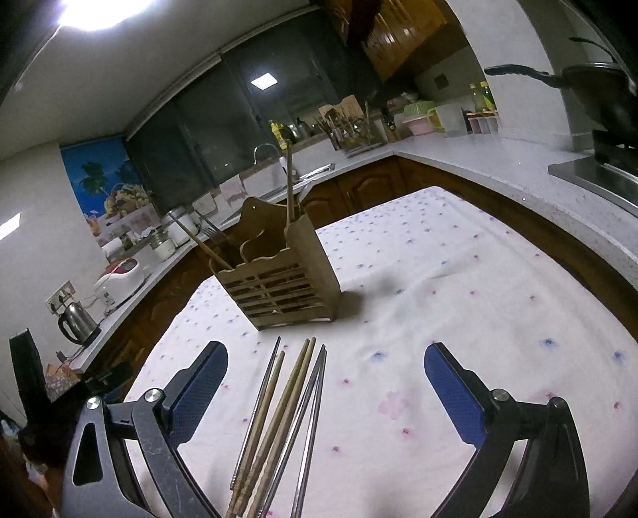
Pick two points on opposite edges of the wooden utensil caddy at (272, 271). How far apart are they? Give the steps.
True size ≈ 18.5 cm
Opposite edges: (242, 206), (296, 321)
Size in the image = √((296 − 242)² + (321 − 206)²) = 127 px
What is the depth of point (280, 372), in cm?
28.3
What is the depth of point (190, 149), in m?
1.842
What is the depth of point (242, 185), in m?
1.826
